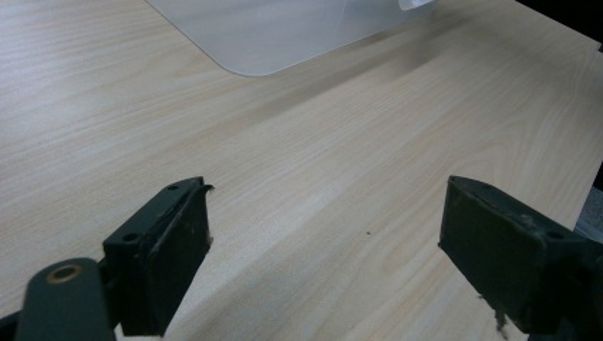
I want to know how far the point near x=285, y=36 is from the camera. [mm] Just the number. 268
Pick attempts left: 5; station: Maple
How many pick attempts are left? 5 pick attempts
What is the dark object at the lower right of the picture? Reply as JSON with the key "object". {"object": "gripper finger"}
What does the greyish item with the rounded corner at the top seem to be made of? Plastic, by the look of it
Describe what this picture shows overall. The view looks down at a mostly empty, pale surface with a streaky grain. A smooth greyish item with a rounded corner comes into view at the top, and dark shapes reach in from both lower sides. A tiny dark speck lies in the open area between them.
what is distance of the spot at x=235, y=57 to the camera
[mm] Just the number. 235
